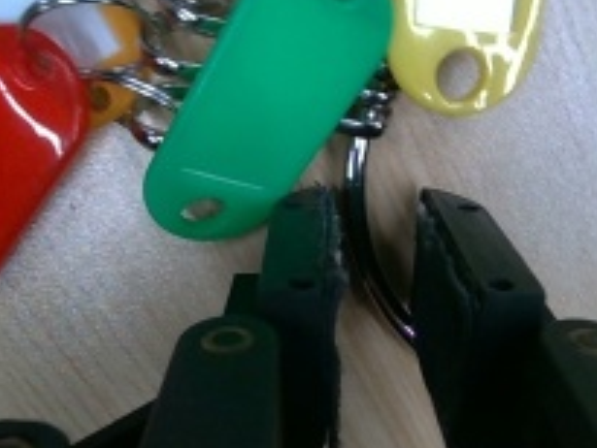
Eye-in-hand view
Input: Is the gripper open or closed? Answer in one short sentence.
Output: The gripper is open.
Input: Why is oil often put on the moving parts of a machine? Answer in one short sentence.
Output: Oil reduces friction and wear between the moving parts.
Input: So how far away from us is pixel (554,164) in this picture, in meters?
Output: 0.109 metres
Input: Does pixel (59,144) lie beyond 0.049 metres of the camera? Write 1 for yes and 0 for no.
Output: 1
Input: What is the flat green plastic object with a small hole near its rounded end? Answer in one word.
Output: Tag
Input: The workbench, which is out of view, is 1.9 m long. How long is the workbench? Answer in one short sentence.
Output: The workbench is 1.9 m long.
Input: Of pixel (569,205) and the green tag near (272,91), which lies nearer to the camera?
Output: The green tag near (272,91)
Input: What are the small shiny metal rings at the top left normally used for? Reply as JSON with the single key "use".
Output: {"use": "holding keys or tags together"}
